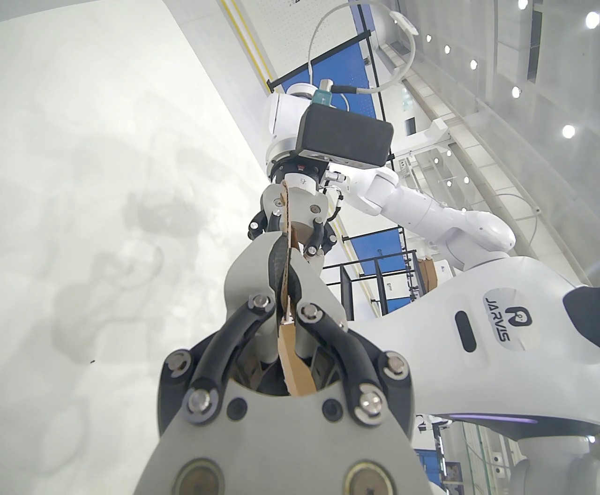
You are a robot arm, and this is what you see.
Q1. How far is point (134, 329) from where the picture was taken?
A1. 10.7 inches

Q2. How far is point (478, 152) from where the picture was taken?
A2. 168.1 inches

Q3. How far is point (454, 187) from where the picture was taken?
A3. 189.4 inches

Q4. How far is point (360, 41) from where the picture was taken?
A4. 84.9 inches

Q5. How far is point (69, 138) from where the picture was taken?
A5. 9.4 inches

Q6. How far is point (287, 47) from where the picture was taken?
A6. 91.5 inches

